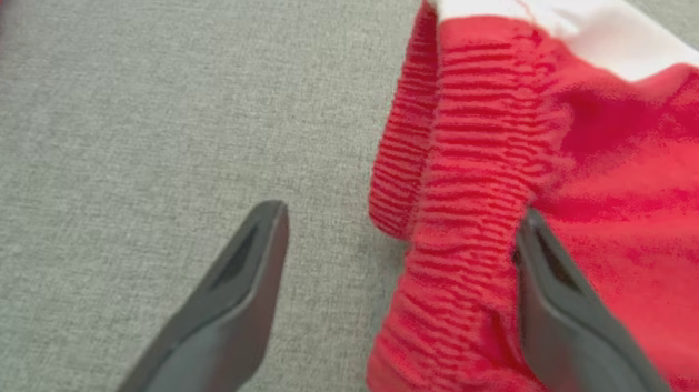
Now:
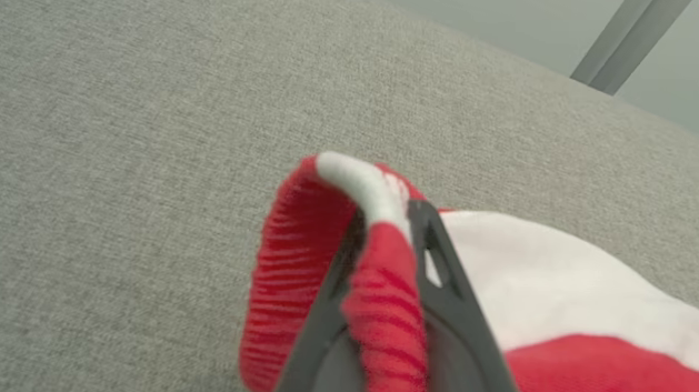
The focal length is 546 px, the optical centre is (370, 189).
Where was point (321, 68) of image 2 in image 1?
out of view
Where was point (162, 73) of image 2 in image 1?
[237, 25]
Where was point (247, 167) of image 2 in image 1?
[321, 80]
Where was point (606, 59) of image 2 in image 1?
out of view
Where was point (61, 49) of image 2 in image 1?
[153, 23]
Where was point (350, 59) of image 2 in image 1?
out of view
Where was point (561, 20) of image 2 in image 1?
out of view
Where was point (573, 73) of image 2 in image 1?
out of view
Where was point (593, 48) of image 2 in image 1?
out of view
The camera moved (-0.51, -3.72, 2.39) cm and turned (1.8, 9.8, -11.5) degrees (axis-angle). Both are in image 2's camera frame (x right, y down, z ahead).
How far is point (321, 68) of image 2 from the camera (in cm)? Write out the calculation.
In image 1: out of view, so can't triangulate
Depth ≈ 26.3 cm
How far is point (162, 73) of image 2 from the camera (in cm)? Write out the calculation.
In image 1: (237, 25)
Lens distortion: small
Corrected for the turn = (237, 25) rotated by (-1.8, -9.8, 11.5) degrees = (172, 2)
Disparity in y = 2 − 73 = -71 px
Pixels from centre = 2 − 189 = -187 px
Depth = (focal length × move down − pixels from centre × move ahead) ÷ disparity = (546 × (-3.72) − (-187) × 2.39) ÷ (-71) = (-2031.12 − (-446.93)) ÷ (-71) = -1584.19 ÷ (-71) = 22.3 cm
